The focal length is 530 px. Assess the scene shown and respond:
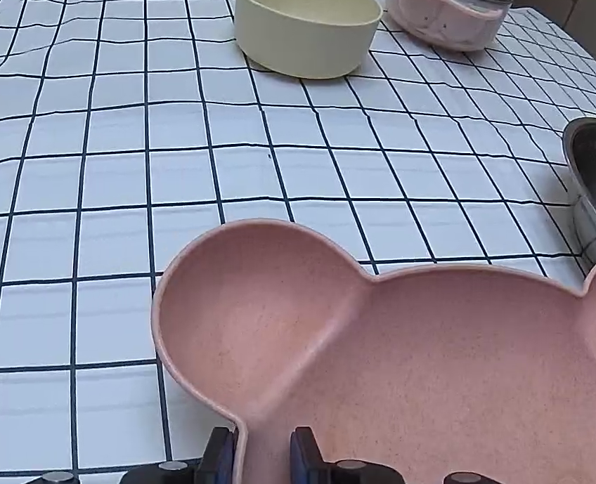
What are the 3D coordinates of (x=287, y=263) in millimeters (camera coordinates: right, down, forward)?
(-4, 7, 189)

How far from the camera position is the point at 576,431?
7.60 inches

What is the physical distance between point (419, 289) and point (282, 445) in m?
0.08

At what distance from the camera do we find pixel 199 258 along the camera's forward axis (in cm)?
17.7

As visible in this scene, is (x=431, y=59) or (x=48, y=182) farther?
(x=431, y=59)

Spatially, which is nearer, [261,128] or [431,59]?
[261,128]

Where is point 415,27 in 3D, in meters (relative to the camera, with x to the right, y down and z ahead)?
(0.111, -0.203, 0.457)

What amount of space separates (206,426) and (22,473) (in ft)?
0.26

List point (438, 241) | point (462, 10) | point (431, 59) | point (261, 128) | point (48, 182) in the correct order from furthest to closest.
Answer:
1. point (431, 59)
2. point (462, 10)
3. point (261, 128)
4. point (438, 241)
5. point (48, 182)

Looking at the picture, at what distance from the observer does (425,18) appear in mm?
440

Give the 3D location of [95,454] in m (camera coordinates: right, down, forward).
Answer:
(-0.079, 0.082, 0.184)

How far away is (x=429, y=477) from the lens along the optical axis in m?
0.17

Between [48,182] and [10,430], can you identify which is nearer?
[10,430]

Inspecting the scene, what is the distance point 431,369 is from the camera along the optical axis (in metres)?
0.20

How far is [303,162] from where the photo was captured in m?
0.32

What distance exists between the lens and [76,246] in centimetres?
24.9

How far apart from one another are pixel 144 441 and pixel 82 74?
10.79 inches

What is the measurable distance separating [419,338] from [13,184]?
23.2cm

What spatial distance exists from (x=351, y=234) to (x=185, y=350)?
145 mm

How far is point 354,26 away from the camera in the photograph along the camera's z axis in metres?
0.35

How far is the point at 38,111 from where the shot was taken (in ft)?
1.03

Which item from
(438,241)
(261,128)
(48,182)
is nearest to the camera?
(48,182)

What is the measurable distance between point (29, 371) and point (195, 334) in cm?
8.8
